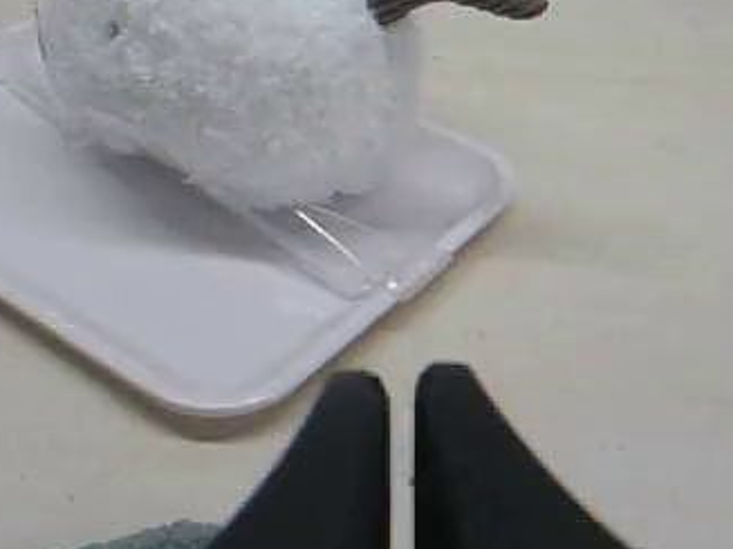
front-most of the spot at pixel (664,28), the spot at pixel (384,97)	spot at pixel (384,97)
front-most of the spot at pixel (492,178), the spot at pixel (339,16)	spot at pixel (339,16)
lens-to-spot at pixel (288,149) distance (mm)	397
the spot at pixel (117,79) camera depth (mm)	396
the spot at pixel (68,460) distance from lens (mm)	346
